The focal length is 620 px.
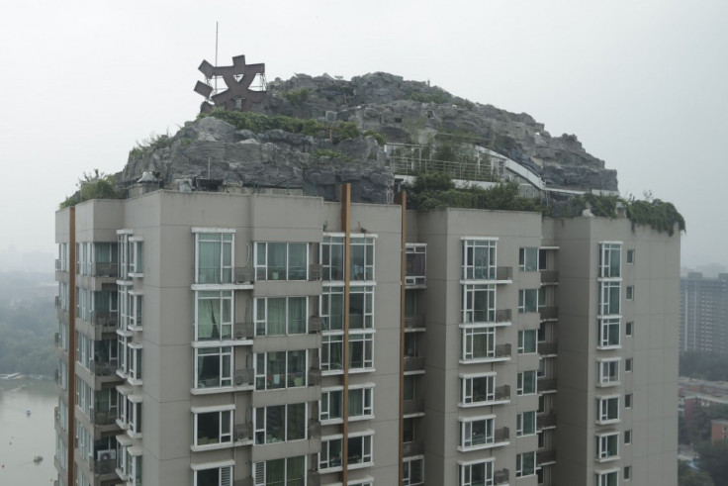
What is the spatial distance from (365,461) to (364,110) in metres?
16.7

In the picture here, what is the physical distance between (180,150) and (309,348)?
7.56m

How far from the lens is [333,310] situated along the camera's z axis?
1909cm

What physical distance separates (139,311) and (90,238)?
4.41 m

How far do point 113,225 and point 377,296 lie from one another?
8.94 metres

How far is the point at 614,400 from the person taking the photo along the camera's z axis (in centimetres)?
2462

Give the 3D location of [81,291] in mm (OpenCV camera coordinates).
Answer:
(-9981, 1713, 21984)

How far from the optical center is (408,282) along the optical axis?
21.7 meters

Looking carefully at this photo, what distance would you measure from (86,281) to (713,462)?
66.9 meters

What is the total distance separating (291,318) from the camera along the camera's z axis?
17.6 metres

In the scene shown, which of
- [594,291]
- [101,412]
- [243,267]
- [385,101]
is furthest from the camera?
[385,101]

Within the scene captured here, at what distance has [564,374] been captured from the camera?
25141 millimetres

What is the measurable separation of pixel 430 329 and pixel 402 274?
226 centimetres

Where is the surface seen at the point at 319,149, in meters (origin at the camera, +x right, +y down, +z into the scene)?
(-1.56, -3.30, 22.11)

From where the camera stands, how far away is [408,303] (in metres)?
22.0

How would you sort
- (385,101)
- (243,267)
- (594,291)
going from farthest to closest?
(385,101) > (594,291) > (243,267)

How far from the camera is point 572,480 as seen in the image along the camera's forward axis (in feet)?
81.0

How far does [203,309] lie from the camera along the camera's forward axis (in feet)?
54.4

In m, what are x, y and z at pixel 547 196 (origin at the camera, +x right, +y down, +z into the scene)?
(8.46, -2.14, 28.67)

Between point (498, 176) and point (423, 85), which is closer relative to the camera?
point (498, 176)

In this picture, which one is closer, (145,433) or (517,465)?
(145,433)

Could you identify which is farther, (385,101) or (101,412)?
(385,101)

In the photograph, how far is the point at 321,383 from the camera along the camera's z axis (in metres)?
19.0
